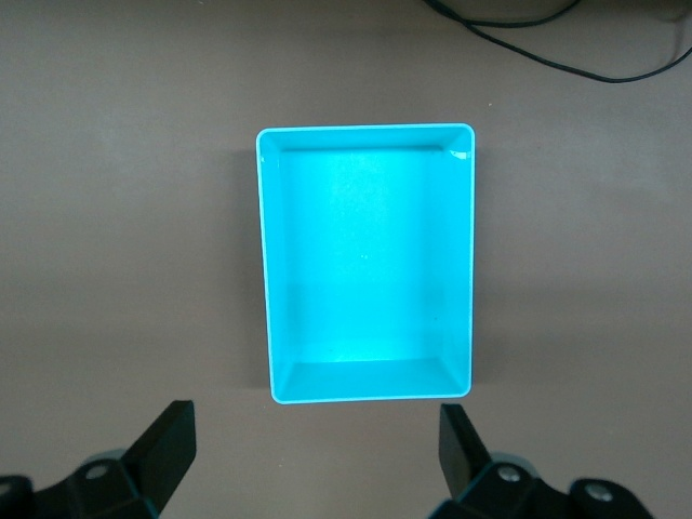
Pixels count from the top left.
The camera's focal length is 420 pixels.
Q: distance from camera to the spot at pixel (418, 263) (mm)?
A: 567 mm
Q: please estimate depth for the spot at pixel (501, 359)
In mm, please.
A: 592 mm
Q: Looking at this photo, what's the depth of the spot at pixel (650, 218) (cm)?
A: 56.7 cm
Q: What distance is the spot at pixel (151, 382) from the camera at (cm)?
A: 58.9 cm
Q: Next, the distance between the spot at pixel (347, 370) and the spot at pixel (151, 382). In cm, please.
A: 28.0 cm
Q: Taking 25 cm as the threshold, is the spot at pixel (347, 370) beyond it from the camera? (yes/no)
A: yes
